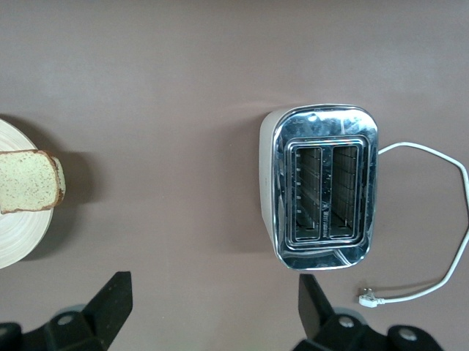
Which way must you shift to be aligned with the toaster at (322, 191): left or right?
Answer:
Right
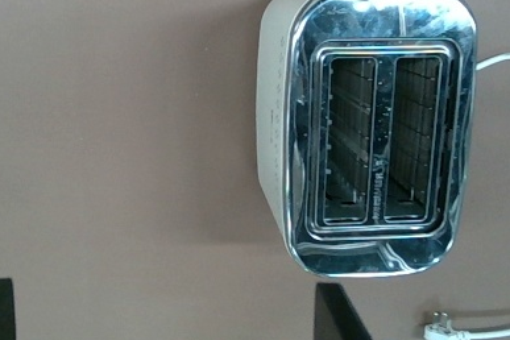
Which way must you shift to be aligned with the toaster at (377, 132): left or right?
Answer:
Right
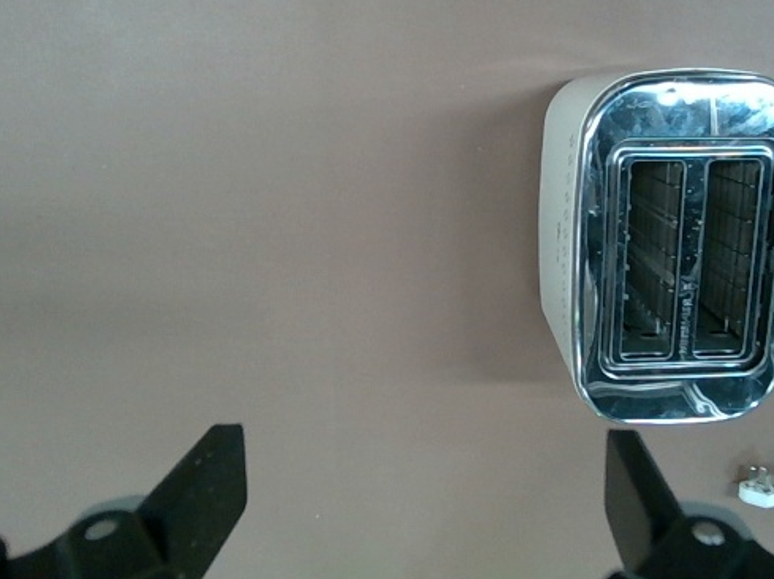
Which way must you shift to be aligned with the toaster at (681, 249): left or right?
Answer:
Right
